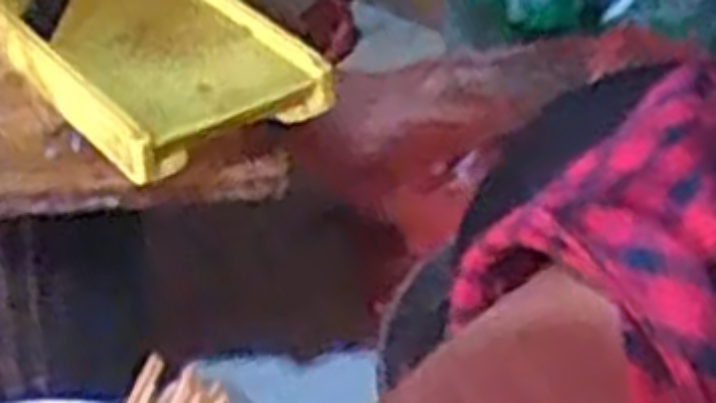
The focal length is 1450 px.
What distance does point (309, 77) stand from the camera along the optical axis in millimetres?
613

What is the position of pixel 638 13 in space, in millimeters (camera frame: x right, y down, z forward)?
(198, -134, 1063)

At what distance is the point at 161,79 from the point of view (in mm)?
624

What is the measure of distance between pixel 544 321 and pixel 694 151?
0.048 m

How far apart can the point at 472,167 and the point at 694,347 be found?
73.5 cm

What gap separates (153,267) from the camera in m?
0.972

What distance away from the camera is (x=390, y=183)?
1.034 m

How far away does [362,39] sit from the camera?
1.311 metres

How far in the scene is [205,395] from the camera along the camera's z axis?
64.8 cm

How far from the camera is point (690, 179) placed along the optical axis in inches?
11.50

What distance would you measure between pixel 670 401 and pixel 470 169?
0.729 meters

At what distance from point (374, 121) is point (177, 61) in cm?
38.9

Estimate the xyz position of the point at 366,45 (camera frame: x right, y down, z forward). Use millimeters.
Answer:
(7, -141, 1315)

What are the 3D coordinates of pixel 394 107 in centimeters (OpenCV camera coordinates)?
(2.5, -6.6, 101.7)

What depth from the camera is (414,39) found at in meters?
1.326

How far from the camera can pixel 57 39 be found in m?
0.653
